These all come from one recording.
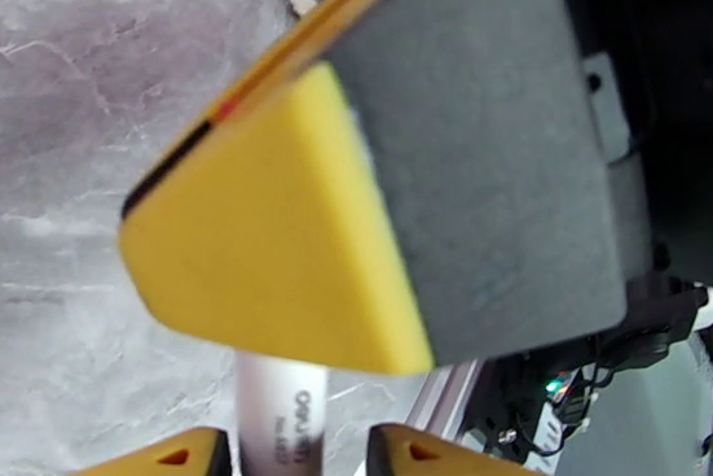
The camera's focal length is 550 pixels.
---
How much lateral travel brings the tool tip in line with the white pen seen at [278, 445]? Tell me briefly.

0.6 centimetres to the left or so.

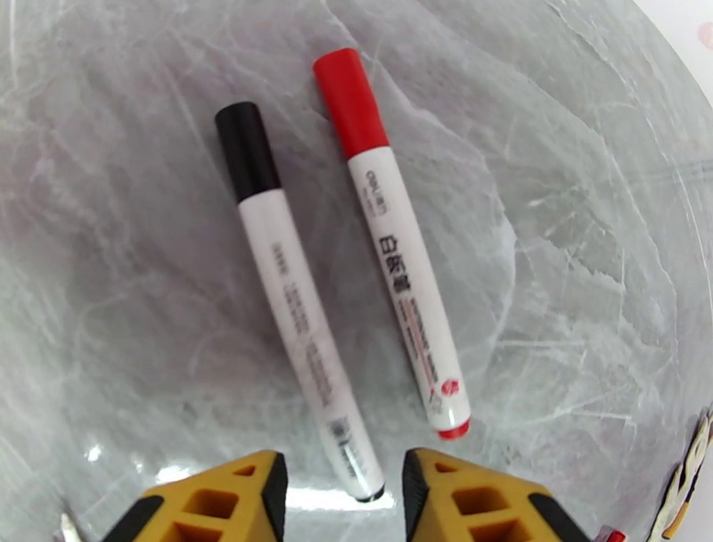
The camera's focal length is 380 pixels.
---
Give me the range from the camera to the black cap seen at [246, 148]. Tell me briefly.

Roughly 10.4 centimetres.

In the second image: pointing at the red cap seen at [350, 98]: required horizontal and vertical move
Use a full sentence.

Move the gripper 0.2 centimetres to the left and 8.6 centimetres up.

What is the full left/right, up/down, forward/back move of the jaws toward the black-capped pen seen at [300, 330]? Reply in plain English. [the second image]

To get to the black-capped pen seen at [300, 330]: 1.6 centimetres to the left, 2.2 centimetres up and 3.2 centimetres forward.

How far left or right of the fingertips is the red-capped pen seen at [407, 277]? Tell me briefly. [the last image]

Maybe 1.6 centimetres to the right.

